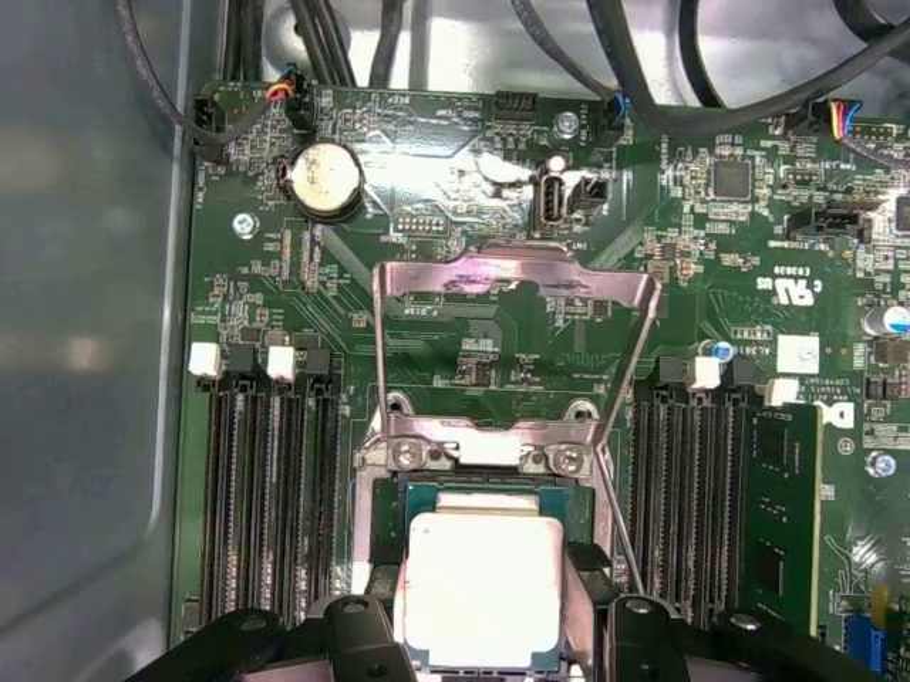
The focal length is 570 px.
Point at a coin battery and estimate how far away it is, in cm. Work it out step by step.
Position in the image: (326, 178)
Edge pixels: (308, 145), (336, 221)
Size in the image = sqrt((336 - 308)^2 + (221 - 145)^2) = 81 px
Actual size: about 2.3 cm
Depth = focal length * actual size / size in the image = 570 * 2.3 / 81 = 16.2 cm
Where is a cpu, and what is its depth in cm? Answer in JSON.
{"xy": [475, 590], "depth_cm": 15.3}
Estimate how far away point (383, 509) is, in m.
0.165
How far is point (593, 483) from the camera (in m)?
0.167
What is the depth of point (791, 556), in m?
0.144
